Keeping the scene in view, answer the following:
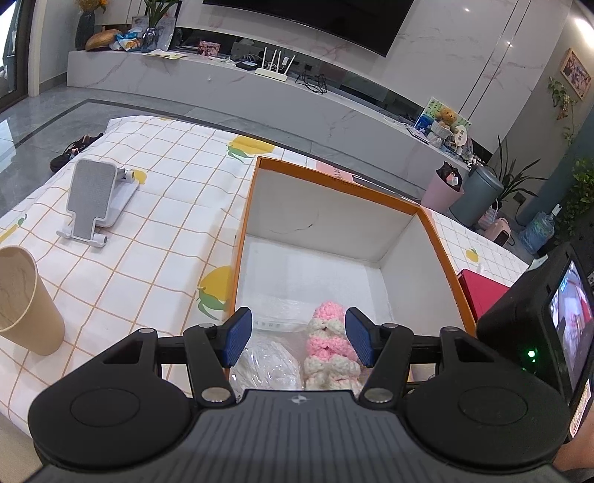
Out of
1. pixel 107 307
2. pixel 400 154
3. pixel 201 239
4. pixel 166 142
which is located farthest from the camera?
pixel 400 154

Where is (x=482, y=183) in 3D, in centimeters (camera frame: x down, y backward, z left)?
(-43.0, -148.5, -119.3)

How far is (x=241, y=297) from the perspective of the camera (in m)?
0.29

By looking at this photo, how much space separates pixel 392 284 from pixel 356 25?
63.61 inches

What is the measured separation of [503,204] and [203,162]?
2.66 metres

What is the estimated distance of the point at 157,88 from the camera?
4.560 feet

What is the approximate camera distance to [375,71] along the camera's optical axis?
4.879ft

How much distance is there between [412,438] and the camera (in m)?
0.05

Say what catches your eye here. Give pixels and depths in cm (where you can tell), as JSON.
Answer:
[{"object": "pink-and-white crochet hat", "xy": [329, 344]}, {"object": "orange-rimmed box", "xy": [413, 248], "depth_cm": 32.9}]

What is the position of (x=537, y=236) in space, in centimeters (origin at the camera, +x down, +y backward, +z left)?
(-12.3, -194.1, -230.0)

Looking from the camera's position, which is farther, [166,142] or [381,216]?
[166,142]

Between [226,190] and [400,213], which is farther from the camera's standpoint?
[226,190]

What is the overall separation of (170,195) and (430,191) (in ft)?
4.95

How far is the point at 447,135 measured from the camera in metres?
1.60

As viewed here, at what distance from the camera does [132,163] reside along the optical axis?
0.37 m

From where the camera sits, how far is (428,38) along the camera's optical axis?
4.107 ft

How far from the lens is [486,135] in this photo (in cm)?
164.9

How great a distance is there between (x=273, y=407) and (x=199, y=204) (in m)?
0.34
